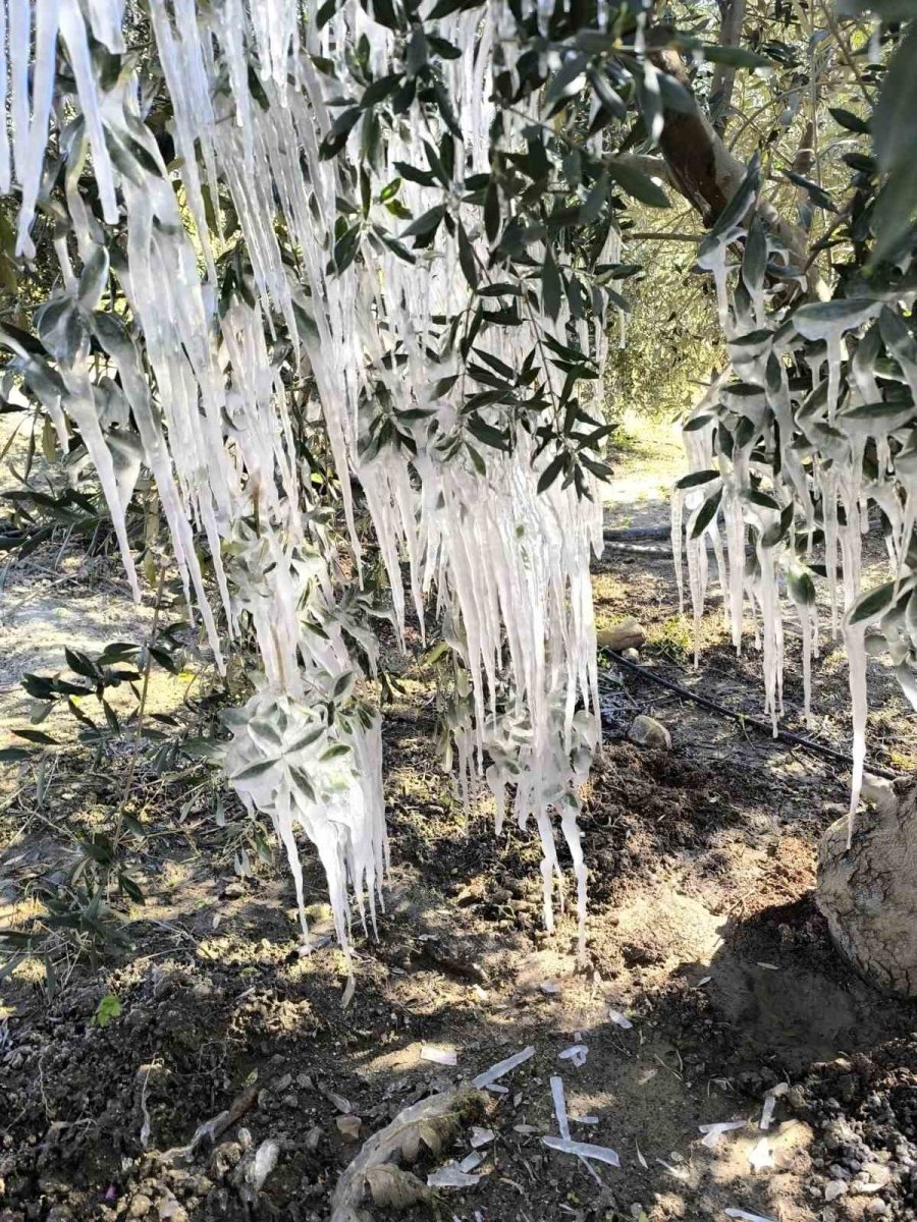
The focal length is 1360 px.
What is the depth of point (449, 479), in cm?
115.3
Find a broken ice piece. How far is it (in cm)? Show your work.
Pixel: (583, 1150)
Opposite edges: (542, 1139), (619, 1160)
Size in pixels = sqrt((619 - 542)^2 + (1160 - 1139)^2) = 80 px
Actual size ≈ 9.3 cm
Depth = focal length * actual size / size in pixels = 1360 * 9.3 / 80 = 158.1 cm
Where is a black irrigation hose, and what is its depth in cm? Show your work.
Pixel: (747, 717)
Opposite edges: (607, 652), (894, 778)
Size in pixels = sqrt((894 - 607)^2 + (778 - 652)^2) = 313 px
Actual size ≈ 55.6 cm
Depth = focal length * actual size / size in pixels = 1360 * 55.6 / 313 = 241.6 cm
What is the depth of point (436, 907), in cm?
195.0
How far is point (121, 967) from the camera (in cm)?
178.1
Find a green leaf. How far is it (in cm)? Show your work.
Pixel: (832, 316)
Opposite edges: (794, 325), (879, 304)
Size in pixels = sqrt((879 - 794)^2 + (325 - 304)^2) = 88 px
Actual size ≈ 5.9 cm
Depth = focal length * actual size / size in pixels = 1360 * 5.9 / 88 = 91.2 cm
